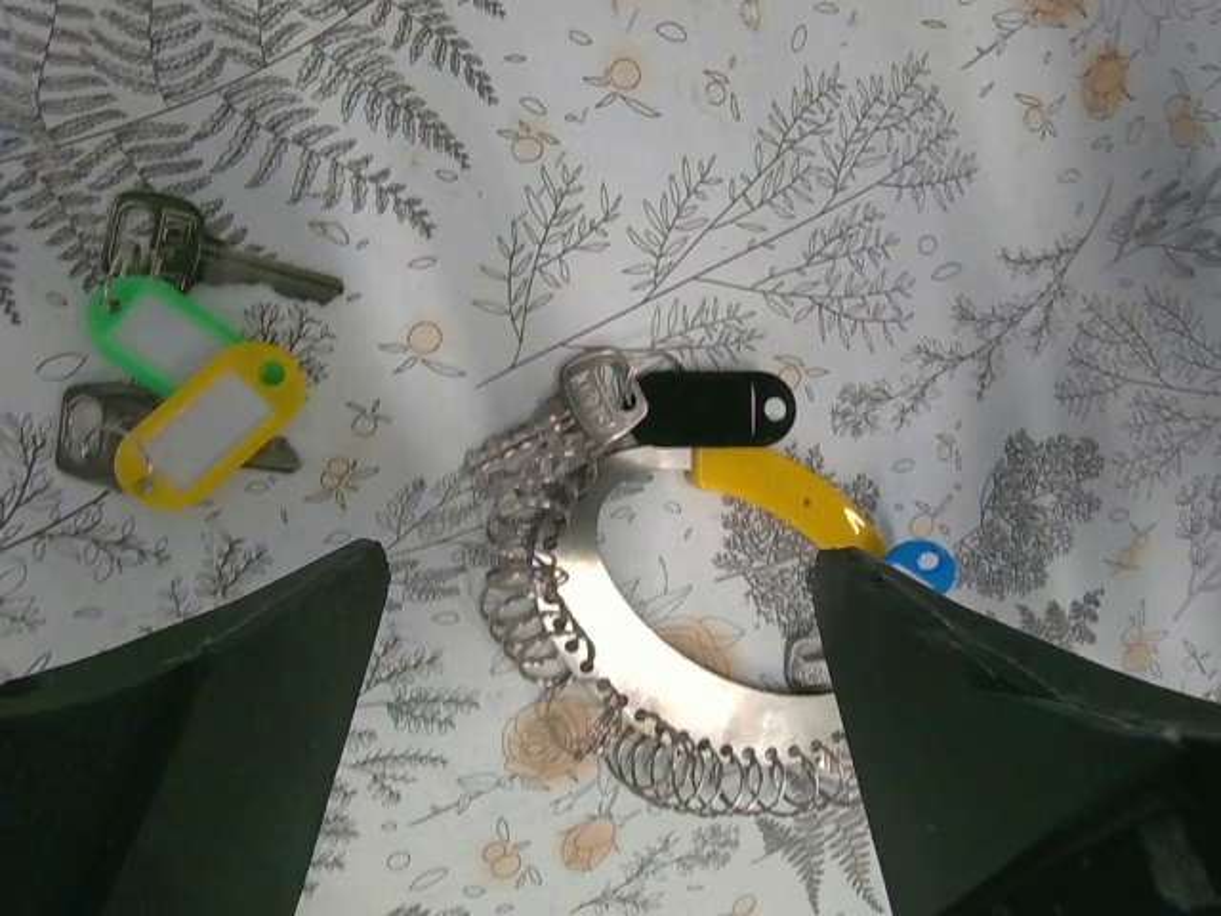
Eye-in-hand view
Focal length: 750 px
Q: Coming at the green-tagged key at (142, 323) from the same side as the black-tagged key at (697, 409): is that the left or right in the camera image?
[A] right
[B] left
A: A
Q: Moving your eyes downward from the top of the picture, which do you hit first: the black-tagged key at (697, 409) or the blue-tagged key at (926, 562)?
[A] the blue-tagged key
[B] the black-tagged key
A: B
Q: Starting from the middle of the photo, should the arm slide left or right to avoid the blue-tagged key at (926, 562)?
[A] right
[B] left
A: B
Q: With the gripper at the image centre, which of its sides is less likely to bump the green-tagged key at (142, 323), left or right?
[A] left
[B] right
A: B
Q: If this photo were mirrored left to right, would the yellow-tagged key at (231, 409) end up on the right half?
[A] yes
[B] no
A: A
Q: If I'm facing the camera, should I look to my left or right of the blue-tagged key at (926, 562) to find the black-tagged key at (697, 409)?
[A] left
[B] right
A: B
